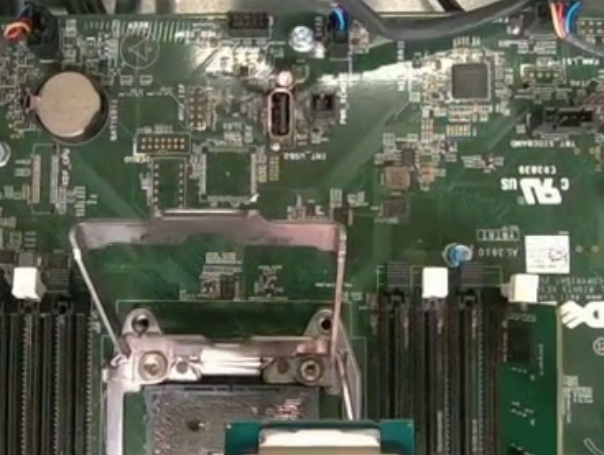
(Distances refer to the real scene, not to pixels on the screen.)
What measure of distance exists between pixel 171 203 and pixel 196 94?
34mm

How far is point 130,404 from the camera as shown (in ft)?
0.631

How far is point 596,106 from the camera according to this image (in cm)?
20.1

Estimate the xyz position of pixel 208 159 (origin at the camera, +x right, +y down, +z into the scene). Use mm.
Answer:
(-29, -21, 200)

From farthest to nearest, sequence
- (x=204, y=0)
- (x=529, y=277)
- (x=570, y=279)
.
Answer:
(x=204, y=0)
(x=570, y=279)
(x=529, y=277)

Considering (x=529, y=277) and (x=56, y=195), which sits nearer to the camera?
(x=529, y=277)

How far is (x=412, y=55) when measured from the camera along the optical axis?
0.203 meters

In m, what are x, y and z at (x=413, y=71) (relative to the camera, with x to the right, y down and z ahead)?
(0.034, -0.048, 0.203)

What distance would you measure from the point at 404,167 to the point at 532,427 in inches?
3.18

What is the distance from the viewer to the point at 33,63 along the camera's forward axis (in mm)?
202

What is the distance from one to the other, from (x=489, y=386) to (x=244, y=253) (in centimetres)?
8.2

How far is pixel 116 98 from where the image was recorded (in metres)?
0.202

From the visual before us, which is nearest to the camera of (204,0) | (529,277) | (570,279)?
(529,277)

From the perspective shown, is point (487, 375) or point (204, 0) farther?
point (204, 0)

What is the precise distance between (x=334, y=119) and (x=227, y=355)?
7.8cm

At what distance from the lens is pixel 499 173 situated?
20.0 centimetres

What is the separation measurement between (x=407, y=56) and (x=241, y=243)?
77 millimetres

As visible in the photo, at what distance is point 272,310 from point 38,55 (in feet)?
0.354

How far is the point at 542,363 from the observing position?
167mm

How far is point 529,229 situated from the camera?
0.652 feet

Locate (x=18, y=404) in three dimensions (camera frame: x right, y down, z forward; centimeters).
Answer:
(-8.5, 5.3, 19.2)

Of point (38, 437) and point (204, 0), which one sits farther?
point (204, 0)

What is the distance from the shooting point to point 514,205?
0.199 meters
